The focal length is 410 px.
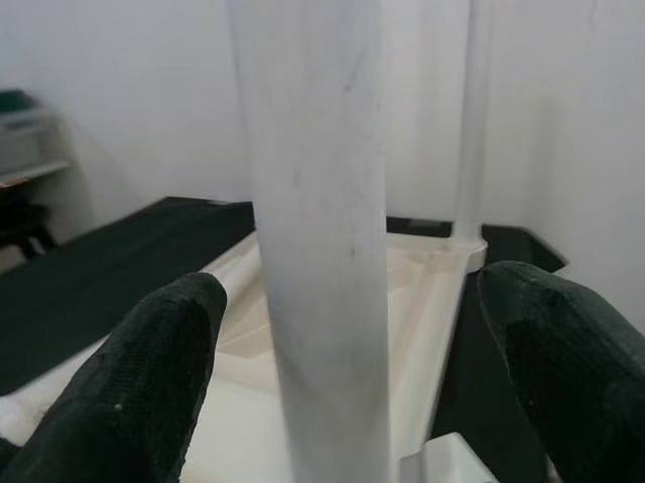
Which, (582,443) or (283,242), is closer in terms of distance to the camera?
(582,443)

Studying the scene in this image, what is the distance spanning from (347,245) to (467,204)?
0.578m

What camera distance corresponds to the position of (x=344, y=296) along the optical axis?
0.092 meters

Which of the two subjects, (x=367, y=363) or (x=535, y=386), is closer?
(x=535, y=386)

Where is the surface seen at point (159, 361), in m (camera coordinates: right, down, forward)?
(-0.028, 0.019, 0.067)

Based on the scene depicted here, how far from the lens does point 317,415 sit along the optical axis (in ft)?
0.318

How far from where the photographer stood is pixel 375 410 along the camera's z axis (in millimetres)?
103

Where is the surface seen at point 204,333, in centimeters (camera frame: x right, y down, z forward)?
(-2.5, 1.8, 8.4)

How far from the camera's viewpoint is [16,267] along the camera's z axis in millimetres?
779

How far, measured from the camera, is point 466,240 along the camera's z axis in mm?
617

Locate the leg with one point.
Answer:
(317, 252)

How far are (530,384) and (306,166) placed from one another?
60 millimetres

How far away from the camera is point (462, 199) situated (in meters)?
0.628

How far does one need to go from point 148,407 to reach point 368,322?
0.050m

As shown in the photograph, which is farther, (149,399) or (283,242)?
(283,242)

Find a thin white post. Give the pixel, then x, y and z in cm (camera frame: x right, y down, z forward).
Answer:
(469, 120), at (20.6, -18.1, 58.7)

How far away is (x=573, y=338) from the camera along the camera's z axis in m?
0.067

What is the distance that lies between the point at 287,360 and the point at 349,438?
2.6 cm

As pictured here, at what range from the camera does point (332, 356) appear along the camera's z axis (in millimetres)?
94
